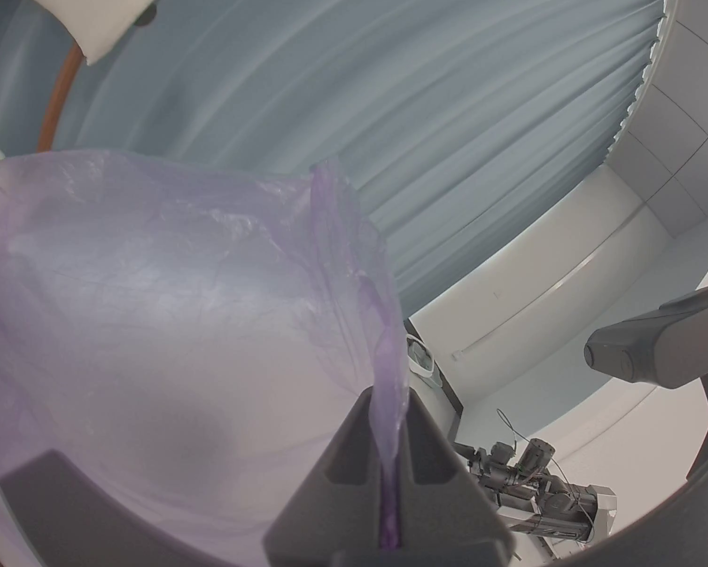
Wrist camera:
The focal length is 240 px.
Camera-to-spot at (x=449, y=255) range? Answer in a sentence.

The spot at (x=449, y=255) has a depth from the camera of 1.460 m.

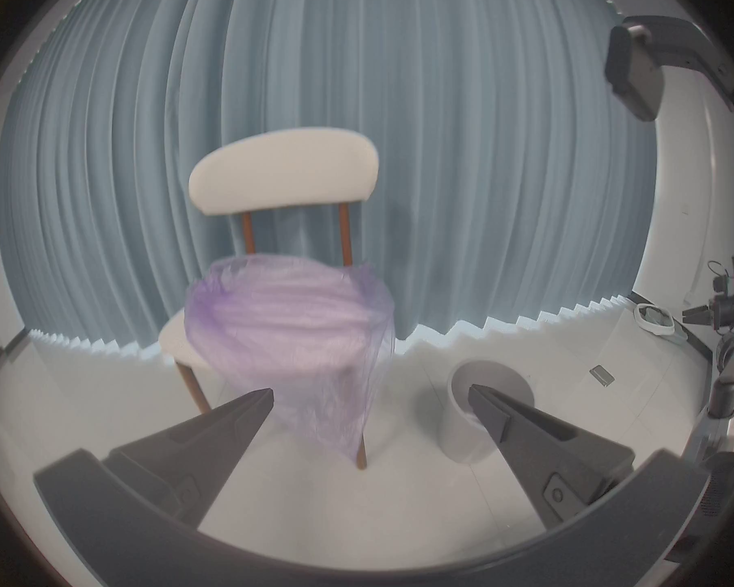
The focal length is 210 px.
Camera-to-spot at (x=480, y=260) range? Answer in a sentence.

The spot at (x=480, y=260) has a depth from the camera of 0.859 m.

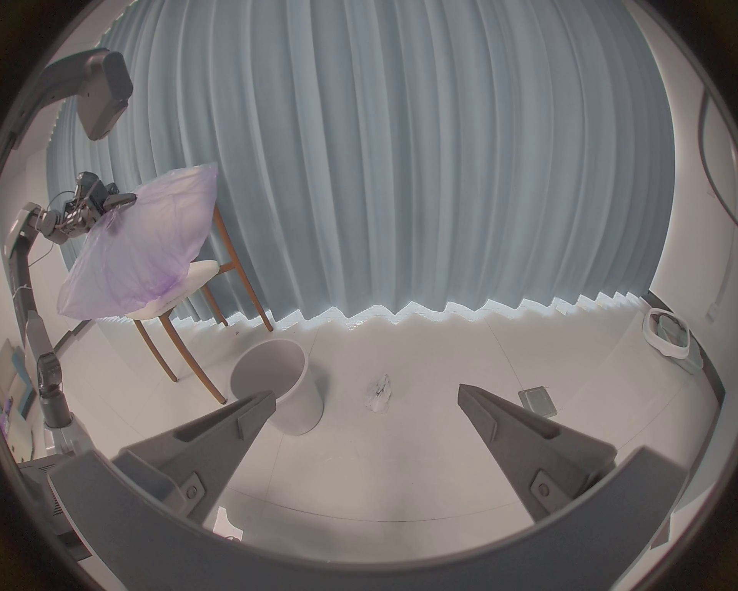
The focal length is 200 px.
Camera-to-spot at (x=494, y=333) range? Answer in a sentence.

The spot at (x=494, y=333) has a depth from the camera of 0.770 m.

